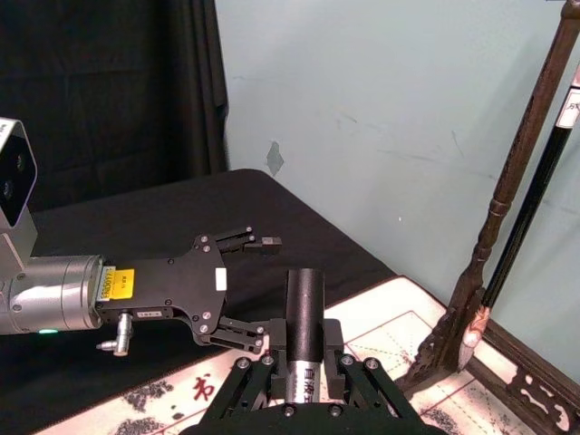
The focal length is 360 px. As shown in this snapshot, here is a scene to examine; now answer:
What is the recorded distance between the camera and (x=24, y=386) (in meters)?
0.34

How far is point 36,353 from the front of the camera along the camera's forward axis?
36.9cm

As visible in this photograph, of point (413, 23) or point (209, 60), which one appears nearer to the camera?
point (413, 23)

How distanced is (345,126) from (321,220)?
165 mm

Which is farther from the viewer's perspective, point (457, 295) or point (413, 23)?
point (413, 23)

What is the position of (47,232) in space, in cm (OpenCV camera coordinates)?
(-38.1, 2.4, 56.1)

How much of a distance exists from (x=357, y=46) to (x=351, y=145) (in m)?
0.13

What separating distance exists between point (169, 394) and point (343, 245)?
31.5cm

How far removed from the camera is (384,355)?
1.240 feet

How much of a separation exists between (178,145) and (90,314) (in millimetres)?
669

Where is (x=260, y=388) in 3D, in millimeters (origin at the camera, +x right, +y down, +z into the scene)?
(-10, 65, 135)

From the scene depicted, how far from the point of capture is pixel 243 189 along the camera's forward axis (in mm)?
701

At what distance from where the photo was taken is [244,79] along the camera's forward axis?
743 mm

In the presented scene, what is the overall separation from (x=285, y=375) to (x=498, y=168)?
315mm

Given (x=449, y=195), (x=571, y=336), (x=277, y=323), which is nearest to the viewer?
(x=277, y=323)

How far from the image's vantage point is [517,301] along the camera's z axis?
14.45 inches

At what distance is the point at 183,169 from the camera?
0.89m

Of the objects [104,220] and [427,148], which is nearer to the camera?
[427,148]

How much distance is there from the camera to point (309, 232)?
1.886 ft

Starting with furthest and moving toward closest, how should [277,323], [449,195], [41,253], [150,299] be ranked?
1. [41,253]
2. [449,195]
3. [150,299]
4. [277,323]

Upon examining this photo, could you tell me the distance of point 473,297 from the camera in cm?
28.3

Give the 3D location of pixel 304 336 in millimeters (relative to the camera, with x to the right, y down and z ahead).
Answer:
(8, 53, 159)

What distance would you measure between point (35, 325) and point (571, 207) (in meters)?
0.43
